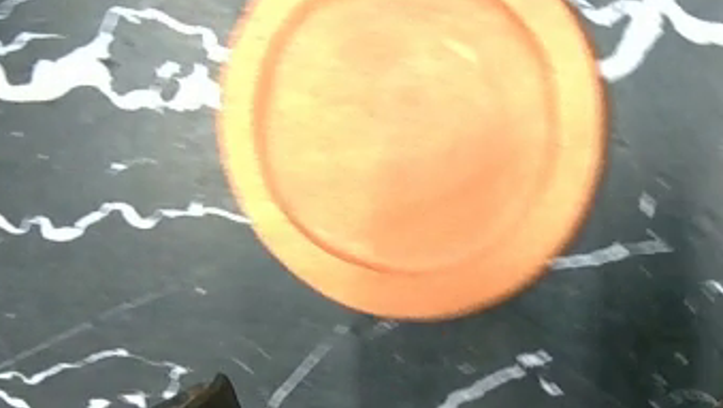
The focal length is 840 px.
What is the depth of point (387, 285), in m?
0.199
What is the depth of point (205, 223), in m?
0.209
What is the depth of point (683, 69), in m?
0.186
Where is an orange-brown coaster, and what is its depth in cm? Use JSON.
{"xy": [414, 114], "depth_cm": 19.1}
